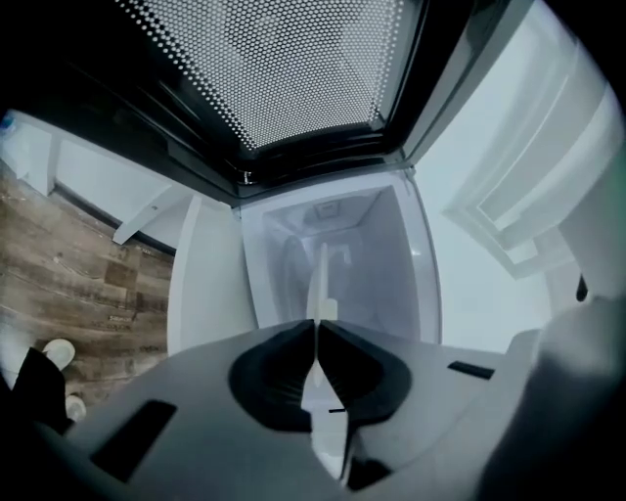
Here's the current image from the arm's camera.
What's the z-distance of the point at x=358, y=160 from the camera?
129 mm

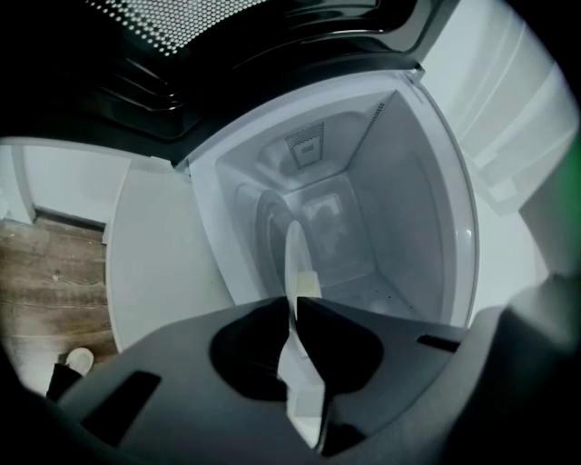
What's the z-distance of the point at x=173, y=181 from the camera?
87 mm

